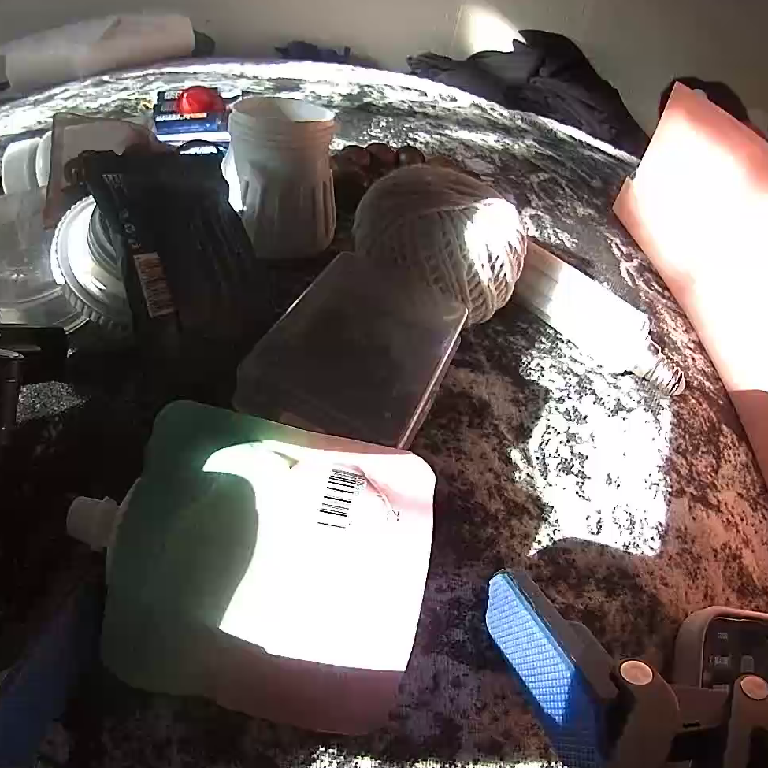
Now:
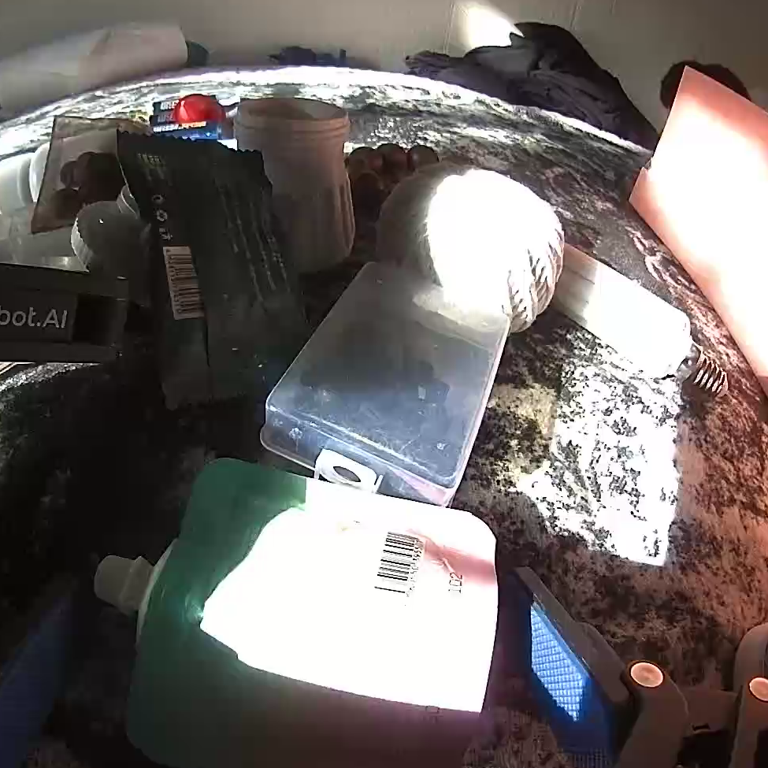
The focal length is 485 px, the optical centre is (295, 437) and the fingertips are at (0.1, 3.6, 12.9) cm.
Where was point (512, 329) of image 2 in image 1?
[471, 319]
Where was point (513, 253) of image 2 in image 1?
[474, 249]
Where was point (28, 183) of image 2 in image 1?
[35, 167]
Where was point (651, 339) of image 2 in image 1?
[608, 336]
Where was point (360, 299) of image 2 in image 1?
[330, 285]
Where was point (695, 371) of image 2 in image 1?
[651, 369]
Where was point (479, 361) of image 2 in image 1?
[435, 345]
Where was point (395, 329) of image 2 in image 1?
[359, 313]
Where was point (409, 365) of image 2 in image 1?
[368, 345]
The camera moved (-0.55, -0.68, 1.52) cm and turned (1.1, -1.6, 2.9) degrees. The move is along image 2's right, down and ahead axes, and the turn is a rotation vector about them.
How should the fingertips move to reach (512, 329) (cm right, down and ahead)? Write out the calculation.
Match in image 1: (471, 319)
Lens distortion: too large to triangulate
Depth by eye: about 14.6 cm
Right of the camera: about 7.2 cm
Down from the camera: about -3.6 cm
Offset = (right, down, depth) - fingertips = (7.2, -3.6, 14.6) - (0.1, 3.6, 12.9) = (7.1, -7.2, 1.7) cm
Would the fingertips close on that exact spot? no
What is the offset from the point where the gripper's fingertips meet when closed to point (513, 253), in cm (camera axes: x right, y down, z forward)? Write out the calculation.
Match in image 1: (474, 249)
Lens distortion: too large to triangulate
Depth by eye: about 12.5 cm
Right of the camera: about 6.5 cm
Down from the camera: about -5.4 cm
Offset = (right, down, depth) - fingertips = (6.5, -5.4, 12.5) - (0.1, 3.6, 12.9) = (6.4, -9.0, -0.4) cm
Would the fingertips close on that exact spot? no
